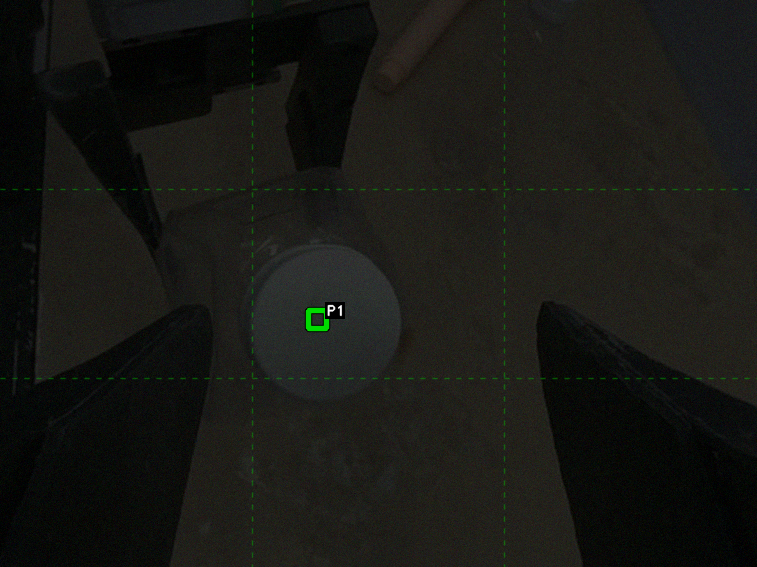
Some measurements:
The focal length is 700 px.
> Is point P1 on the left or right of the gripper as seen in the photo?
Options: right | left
left
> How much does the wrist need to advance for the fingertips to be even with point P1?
0.011 metres.
